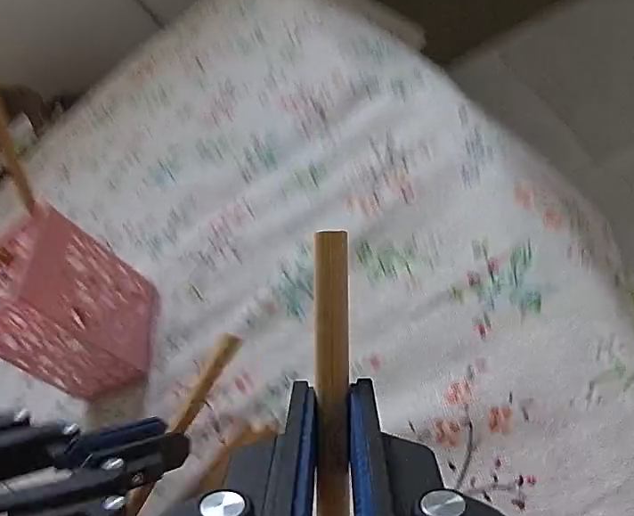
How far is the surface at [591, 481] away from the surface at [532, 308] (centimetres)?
~7.1 centimetres
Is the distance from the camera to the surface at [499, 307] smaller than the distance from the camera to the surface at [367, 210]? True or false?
true
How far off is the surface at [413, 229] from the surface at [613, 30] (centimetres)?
~64.7 centimetres
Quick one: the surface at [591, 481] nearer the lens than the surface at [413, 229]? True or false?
true
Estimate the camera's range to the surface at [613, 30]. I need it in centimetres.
~66.8 centimetres
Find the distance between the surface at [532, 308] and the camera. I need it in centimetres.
~20.0 centimetres
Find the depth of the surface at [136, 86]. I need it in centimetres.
~59.5 centimetres
